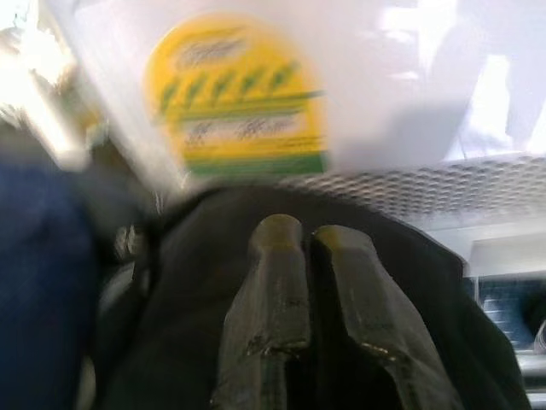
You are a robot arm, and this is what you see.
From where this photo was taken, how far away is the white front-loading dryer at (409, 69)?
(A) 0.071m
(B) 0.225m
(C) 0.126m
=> C
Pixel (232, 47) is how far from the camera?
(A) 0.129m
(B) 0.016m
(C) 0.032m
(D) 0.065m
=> A
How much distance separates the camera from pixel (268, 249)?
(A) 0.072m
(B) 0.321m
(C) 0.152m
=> A
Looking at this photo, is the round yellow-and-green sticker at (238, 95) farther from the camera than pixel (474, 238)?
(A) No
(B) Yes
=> A
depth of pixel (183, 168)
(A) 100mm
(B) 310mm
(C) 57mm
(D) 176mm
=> D
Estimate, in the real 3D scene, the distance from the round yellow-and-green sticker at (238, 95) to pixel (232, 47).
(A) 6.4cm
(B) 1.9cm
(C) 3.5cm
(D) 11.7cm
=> B
